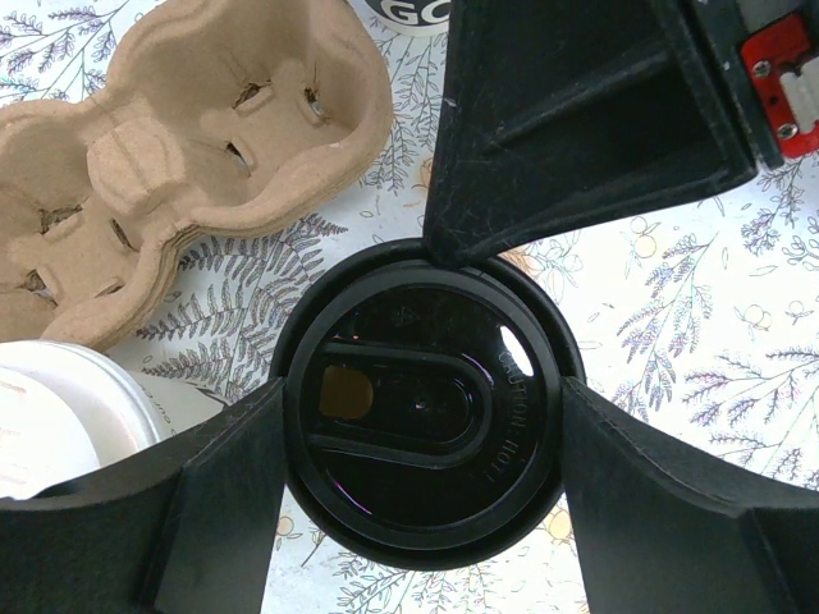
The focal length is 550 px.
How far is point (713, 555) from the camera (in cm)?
6.6
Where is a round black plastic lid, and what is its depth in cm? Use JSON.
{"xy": [428, 354], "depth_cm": 13.8}
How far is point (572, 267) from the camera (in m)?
0.27
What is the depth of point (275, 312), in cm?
26.8
